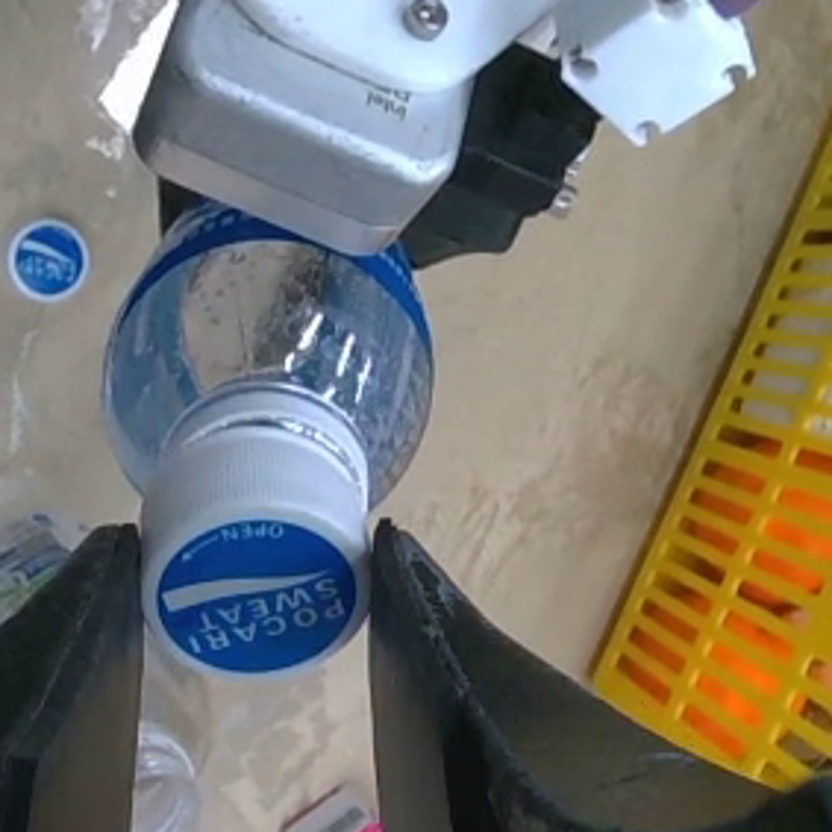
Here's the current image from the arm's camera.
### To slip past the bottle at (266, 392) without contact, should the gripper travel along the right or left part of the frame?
right

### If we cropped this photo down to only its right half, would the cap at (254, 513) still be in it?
no

